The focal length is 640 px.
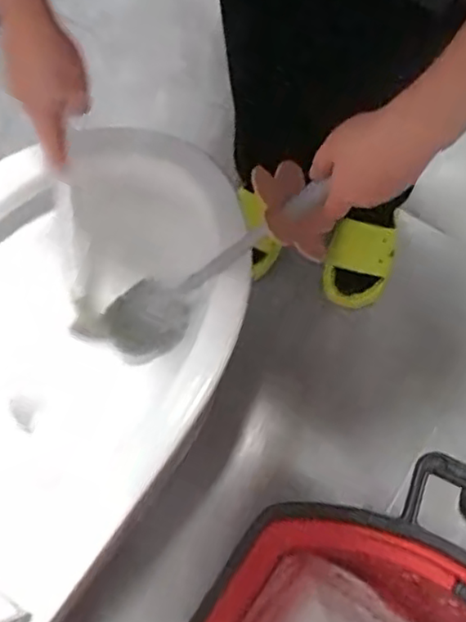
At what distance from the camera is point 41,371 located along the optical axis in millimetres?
853

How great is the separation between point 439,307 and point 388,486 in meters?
0.31

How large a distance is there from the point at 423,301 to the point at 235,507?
46.8 cm

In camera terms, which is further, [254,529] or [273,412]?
[273,412]

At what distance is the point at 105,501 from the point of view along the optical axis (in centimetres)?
63.2

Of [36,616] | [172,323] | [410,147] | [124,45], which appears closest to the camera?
[410,147]

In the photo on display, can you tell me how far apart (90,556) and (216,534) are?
1.481 feet

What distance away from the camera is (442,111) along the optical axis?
436 mm

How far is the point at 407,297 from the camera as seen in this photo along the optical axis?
1.10 metres

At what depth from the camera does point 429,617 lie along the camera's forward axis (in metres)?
0.76

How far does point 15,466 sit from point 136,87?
722 millimetres

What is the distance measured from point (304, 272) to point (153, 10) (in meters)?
0.58

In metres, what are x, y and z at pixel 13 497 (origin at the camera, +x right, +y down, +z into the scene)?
(-0.272, 0.231, 0.804)

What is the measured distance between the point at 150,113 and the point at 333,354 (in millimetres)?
553

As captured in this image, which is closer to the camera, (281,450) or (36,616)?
(36,616)

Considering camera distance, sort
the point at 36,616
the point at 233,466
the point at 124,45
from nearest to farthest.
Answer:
the point at 36,616
the point at 233,466
the point at 124,45

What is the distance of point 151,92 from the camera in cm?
119.6

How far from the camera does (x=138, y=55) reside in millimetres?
1213

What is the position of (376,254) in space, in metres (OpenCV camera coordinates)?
(0.233, -0.092, 1.033)

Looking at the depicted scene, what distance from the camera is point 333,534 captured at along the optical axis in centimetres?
62.8

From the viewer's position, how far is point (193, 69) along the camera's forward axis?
121.4cm

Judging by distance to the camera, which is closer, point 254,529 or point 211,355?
point 254,529

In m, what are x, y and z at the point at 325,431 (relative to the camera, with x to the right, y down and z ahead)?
(0.156, 0.203, 1.066)
